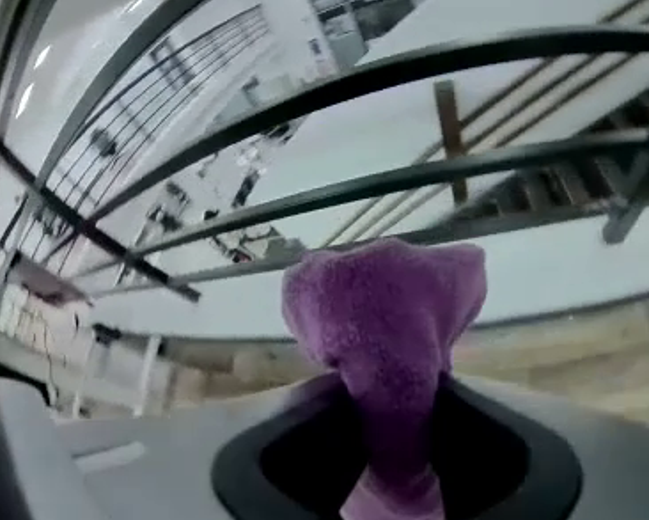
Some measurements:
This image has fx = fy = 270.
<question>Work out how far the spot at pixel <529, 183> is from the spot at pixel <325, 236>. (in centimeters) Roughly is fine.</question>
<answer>230</answer>
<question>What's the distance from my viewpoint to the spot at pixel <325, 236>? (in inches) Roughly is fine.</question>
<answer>129</answer>
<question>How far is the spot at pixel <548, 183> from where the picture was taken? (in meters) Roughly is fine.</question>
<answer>1.54</answer>
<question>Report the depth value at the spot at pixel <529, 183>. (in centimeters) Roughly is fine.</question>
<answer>165</answer>
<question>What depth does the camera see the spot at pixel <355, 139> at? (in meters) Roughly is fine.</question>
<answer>2.05</answer>
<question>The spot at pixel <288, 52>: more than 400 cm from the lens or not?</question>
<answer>Yep.</answer>
